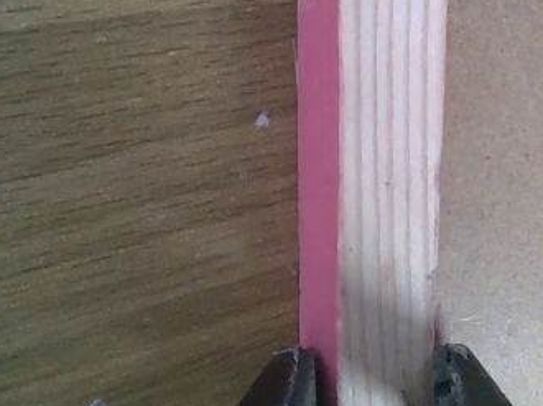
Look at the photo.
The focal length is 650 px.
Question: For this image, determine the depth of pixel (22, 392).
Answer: 9.6cm

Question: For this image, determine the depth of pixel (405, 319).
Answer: 8.3cm

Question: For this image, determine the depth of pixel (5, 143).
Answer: 8.8cm

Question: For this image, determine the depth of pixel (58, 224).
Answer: 9.1cm

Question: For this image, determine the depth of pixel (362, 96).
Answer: 7.6cm

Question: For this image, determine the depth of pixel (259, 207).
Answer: 9.6cm

